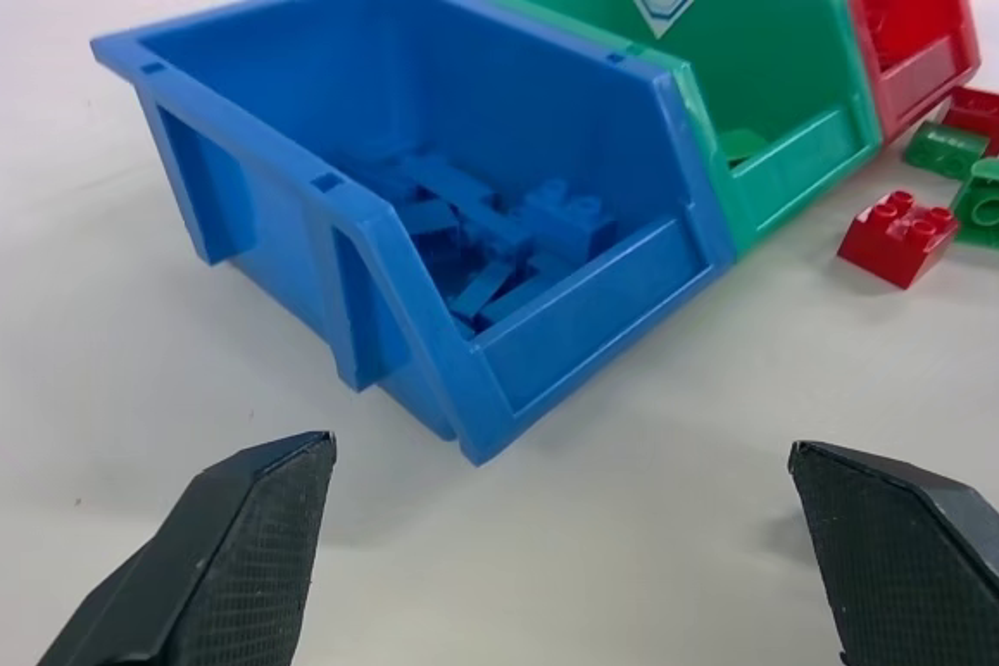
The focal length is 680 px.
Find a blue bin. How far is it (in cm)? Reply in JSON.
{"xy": [311, 182], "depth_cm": 17.3}
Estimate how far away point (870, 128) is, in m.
0.28
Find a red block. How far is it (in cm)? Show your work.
Location: (898, 240)
Edges: (859, 216), (939, 256)
Size in pixels = √((939 - 859)² + (256 - 216)²) = 89 px
Actual size ≈ 3.5 cm
Depth = focal length × actual size / size in pixels = 680 × 3.5 / 89 = 26.7 cm
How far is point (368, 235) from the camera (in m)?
0.16
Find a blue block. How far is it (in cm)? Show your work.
Location: (571, 225)
Edges: (552, 251), (581, 196)
Size in pixels = √((581 - 552)² + (251 - 196)²) = 62 px
Actual size ≈ 2.1 cm
Depth = focal length × actual size / size in pixels = 680 × 2.1 / 62 = 23.0 cm
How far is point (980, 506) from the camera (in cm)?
7.2
